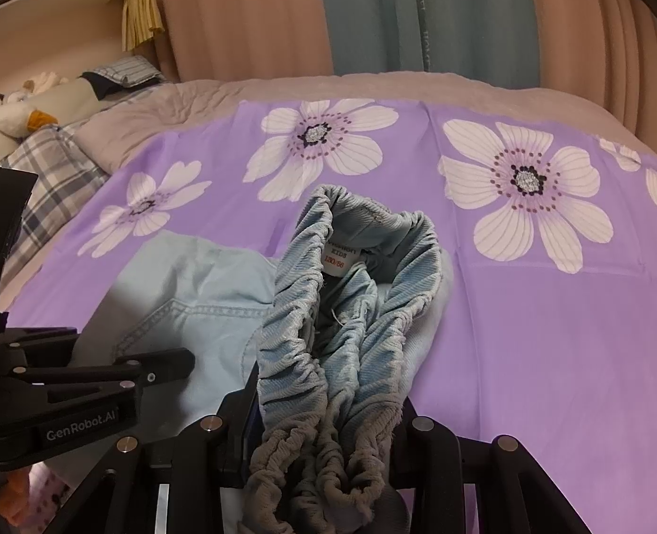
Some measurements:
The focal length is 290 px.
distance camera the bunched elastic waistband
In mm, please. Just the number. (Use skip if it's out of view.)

111

